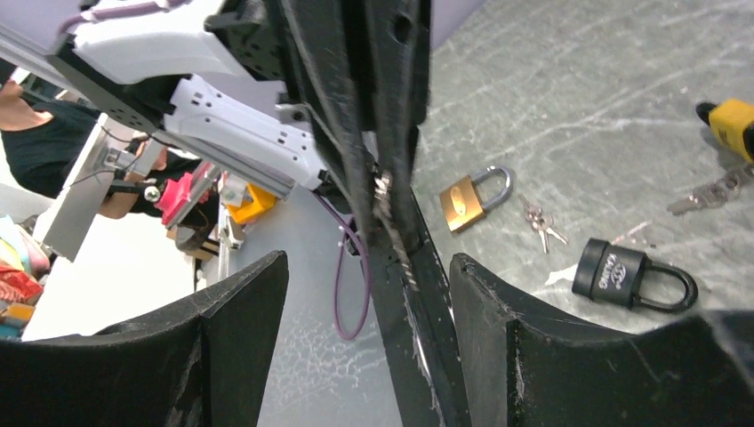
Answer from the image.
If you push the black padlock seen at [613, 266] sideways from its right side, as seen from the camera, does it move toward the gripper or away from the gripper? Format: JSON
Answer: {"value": "toward the gripper"}
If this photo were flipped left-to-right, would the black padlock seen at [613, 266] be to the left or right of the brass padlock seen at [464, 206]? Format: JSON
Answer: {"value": "left"}
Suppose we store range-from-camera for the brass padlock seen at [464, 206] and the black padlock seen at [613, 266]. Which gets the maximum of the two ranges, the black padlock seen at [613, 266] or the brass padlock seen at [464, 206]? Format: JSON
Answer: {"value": "the brass padlock"}
